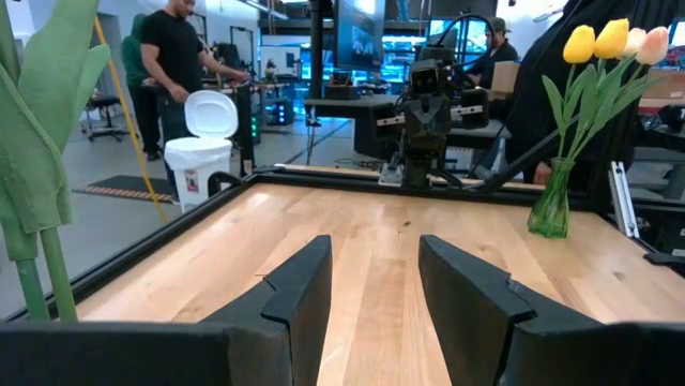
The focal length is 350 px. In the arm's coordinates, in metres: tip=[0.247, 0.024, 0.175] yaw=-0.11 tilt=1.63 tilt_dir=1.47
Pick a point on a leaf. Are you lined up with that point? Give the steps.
Leaf: at (48, 118)
Where the gripper would land if it went straight down: below the picture
Error right in the picture ≈ -0.111 m
Error up in the picture ≈ 0.018 m
Picture right, in the arm's axes = (cos(yaw), sin(yaw)) = (cos(-0.11), sin(-0.11)) = (0.994, -0.110)
Picture up, in the arm's axes = (-sin(yaw), cos(yaw)) = (0.110, 0.994)
Move = error right × picture right + error up × picture up = -0.111 × (0.994, -0.110) + 0.018 × (0.110, 0.994) = (-0.108, 0.030) m
New position = tip + move = (0.247, 0.024) + (-0.108, 0.030) = (0.139, 0.054) m
Length of the move = √((-0.108)² + 0.030²) = 0.112 m
Lined up (within 0.02 m)? 0.112 ≥ 0.02, so no
